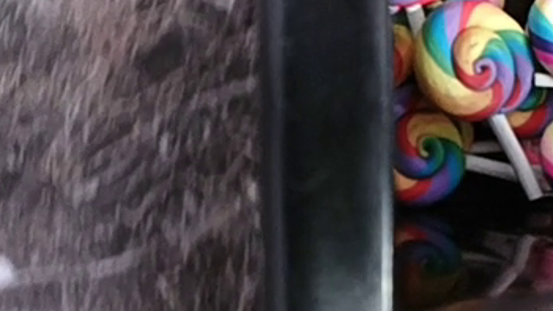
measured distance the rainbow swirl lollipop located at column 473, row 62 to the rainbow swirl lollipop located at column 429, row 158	0.8 inches
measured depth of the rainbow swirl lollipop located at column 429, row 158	4.1 inches
